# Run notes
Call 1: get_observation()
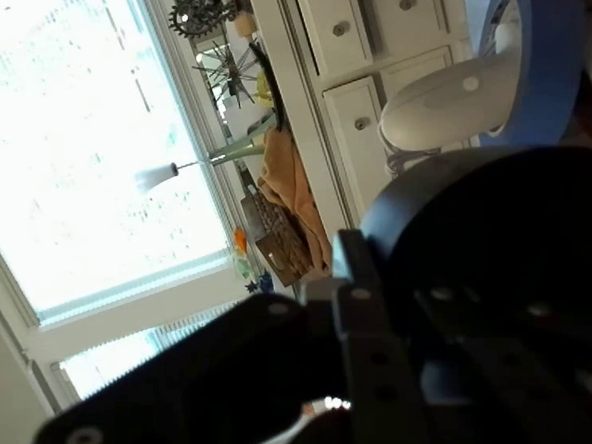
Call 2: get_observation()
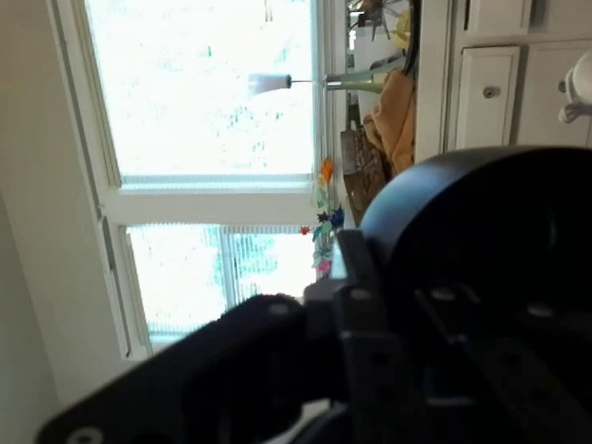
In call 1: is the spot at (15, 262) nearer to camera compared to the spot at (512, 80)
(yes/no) no
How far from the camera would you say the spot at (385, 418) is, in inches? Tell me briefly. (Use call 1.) I'd estimate 3.3 inches.
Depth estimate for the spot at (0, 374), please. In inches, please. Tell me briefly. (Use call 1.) Depth: 83.3 inches.
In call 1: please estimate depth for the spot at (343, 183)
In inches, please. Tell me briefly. It's 64.5 inches away.
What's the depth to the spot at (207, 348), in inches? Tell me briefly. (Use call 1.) Approximately 4.2 inches.
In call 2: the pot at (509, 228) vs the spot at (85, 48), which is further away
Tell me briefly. The spot at (85, 48) lies farther out.
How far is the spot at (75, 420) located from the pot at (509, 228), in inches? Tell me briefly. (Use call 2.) Straight line: 5.6 inches.
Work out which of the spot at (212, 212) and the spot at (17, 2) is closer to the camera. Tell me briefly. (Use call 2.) The spot at (17, 2) is the nearer one.
